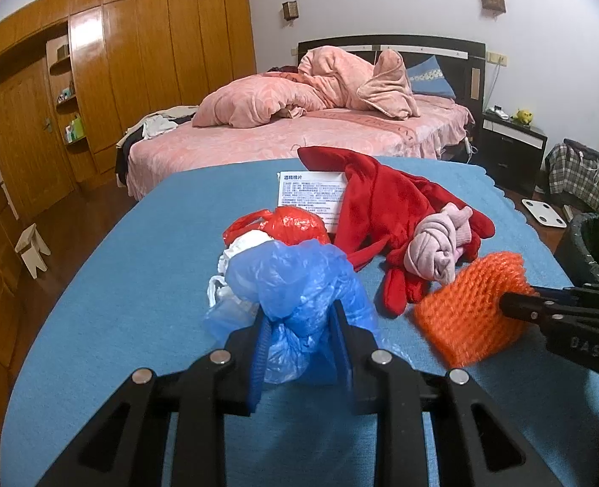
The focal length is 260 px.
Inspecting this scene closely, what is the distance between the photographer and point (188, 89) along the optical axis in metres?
2.469

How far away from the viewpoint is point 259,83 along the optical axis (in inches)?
34.43

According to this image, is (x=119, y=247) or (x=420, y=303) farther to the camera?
(x=119, y=247)

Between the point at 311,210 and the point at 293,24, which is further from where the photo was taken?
the point at 293,24

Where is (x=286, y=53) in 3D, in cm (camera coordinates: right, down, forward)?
(-16.4, -227.7, 252.0)

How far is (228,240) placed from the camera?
0.205 metres

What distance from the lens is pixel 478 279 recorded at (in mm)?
158

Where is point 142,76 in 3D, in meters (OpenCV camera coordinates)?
(-1.686, -1.792, 1.979)

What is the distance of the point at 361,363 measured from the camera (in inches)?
2.90

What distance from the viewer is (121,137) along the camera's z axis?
2.144m

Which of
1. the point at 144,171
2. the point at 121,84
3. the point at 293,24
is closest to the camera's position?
the point at 144,171

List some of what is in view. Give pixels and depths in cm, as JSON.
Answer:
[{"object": "crumpled blue plastic bag", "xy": [299, 290], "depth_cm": 11.0}, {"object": "rolled pink sock", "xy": [439, 243], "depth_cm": 16.6}, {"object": "red garment", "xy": [384, 204], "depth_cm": 20.3}, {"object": "pink bed", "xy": [299, 137], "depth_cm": 72.1}, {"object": "red plastic bag", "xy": [282, 230], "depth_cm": 18.6}, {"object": "printed white sheet", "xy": [312, 192], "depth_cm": 22.2}]

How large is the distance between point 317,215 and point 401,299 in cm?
9.8

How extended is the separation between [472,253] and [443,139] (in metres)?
1.191

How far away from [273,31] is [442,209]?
3.445m

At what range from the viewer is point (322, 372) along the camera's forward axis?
11.4 centimetres

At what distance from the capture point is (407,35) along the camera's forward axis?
1.516 metres

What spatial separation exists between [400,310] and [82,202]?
2951 millimetres
